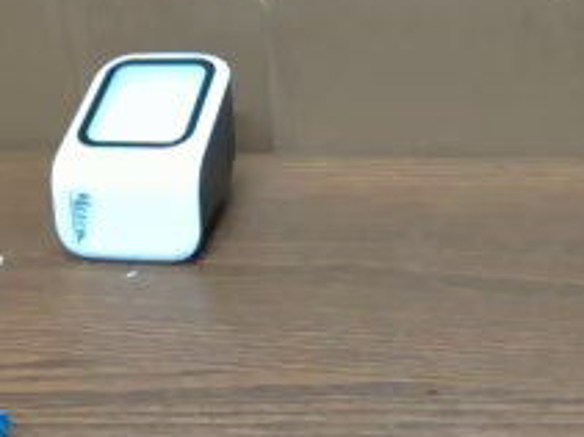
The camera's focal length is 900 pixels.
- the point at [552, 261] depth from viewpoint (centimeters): 50.0
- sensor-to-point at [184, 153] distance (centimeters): 51.5
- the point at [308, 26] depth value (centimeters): 62.4
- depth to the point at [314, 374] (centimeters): 42.6
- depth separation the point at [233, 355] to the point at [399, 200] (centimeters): 13.7
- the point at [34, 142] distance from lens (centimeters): 71.2
